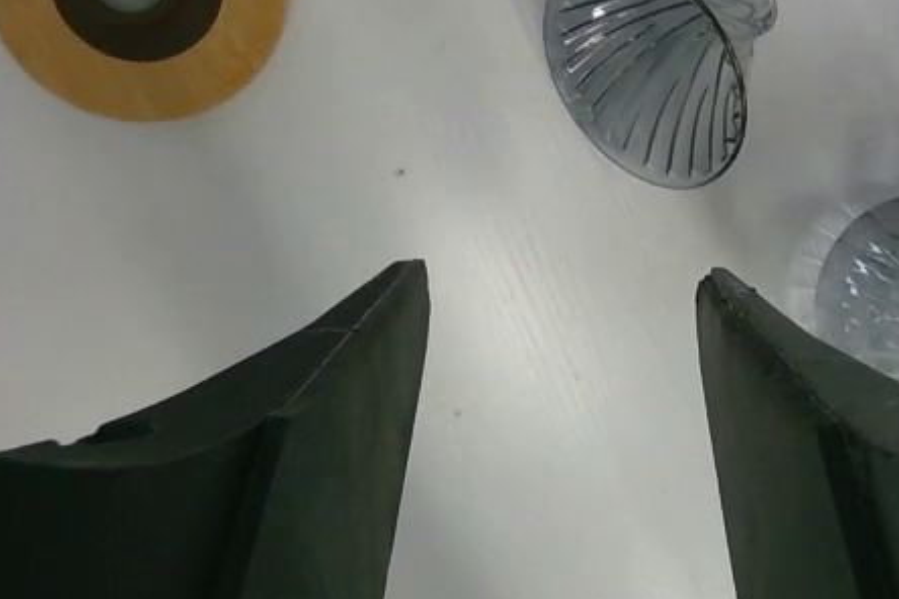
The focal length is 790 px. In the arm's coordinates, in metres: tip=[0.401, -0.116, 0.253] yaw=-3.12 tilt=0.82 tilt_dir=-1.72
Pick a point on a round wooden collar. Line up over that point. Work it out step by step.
Round wooden collar: at (171, 59)
Going straight down, the gripper lands at: (475, 197)
Offset right in the picture ≈ -0.132 m
Offset up in the picture ≈ 0.063 m
Picture right, in the arm's axes = (cos(yaw), sin(yaw)) = (cos(-3.12), sin(-3.12)) = (-1.000, -0.022)
Picture up, in the arm's axes = (-sin(yaw), cos(yaw)) = (0.022, -1.000)
Move = offset right × picture right + offset up × picture up = -0.132 × (-1.000, -0.022) + 0.063 × (0.022, -1.000) = (0.133, -0.060) m
Goal = tip + move = (0.401, -0.116) + (0.133, -0.060) = (0.534, -0.176) m
Distance to move = √(0.133² + (-0.060)²) = 0.146 m
Already lined up (within 0.02 m)? 0.146 ≥ 0.02, so no
